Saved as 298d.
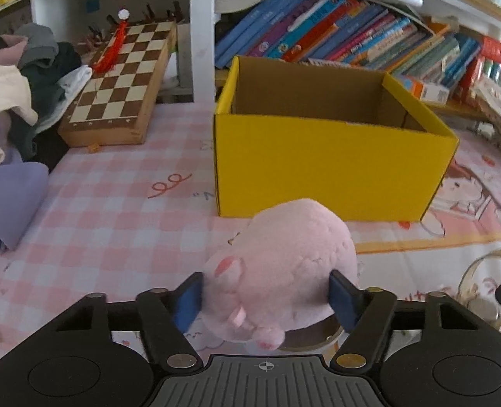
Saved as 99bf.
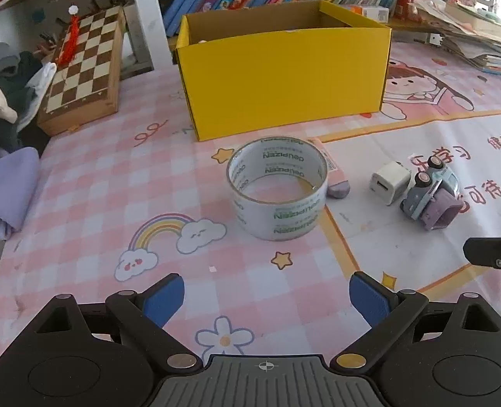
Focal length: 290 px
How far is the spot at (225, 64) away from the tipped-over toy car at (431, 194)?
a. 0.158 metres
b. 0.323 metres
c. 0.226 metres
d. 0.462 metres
c. 0.226 metres
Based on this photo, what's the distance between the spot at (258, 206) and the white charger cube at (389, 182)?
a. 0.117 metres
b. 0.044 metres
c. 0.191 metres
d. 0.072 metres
a. 0.117 metres
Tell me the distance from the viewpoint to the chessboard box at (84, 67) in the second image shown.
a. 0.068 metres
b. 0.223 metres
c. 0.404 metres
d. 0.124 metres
c. 0.404 metres
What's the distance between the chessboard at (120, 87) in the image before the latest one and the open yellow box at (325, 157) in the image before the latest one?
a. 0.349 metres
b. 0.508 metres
a. 0.349 metres
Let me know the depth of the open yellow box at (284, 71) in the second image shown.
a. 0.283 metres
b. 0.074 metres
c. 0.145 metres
a. 0.283 metres
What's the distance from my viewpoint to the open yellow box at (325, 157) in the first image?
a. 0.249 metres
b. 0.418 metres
a. 0.249 metres
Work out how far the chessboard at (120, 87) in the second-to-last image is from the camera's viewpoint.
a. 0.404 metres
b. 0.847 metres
a. 0.404 metres
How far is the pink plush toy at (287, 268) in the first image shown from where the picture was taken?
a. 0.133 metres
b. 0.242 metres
a. 0.133 metres
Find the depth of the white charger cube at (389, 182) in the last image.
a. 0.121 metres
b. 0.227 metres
b. 0.227 metres
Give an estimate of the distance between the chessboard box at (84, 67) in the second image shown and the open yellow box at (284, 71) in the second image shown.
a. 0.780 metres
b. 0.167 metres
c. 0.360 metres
c. 0.360 metres
